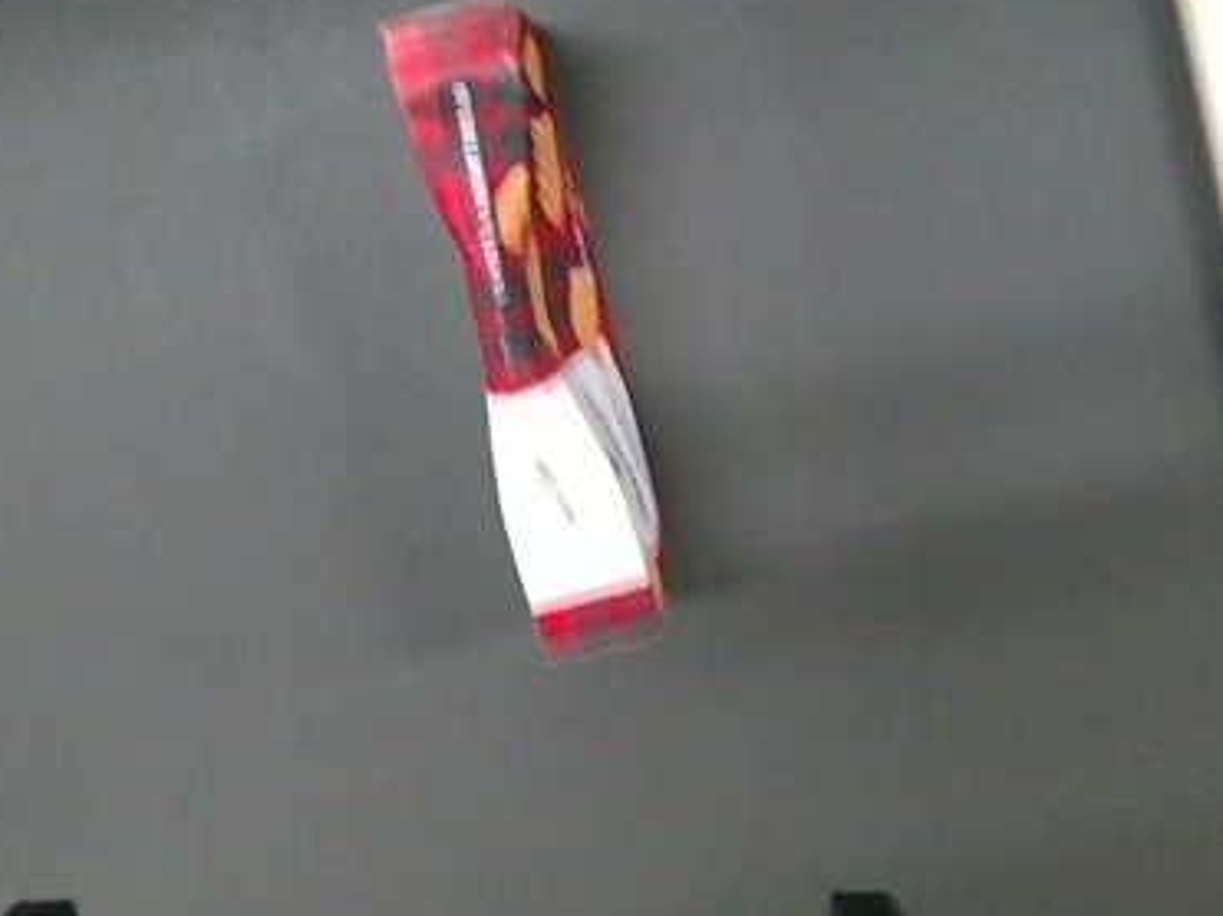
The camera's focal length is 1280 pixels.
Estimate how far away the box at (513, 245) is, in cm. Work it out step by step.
Physical span: about 21.3 cm
Opposite edges: (452, 5), (612, 628)
Apparent span = sqrt((612 - 452)^2 + (628 - 5)^2) = 643 px
Distance from the camera = focal length * physical span / apparent span = 1280 * 21.3 / 643 = 42.4 cm
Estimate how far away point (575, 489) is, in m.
0.438
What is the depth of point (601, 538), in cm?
44.2
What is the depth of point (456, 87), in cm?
40.2
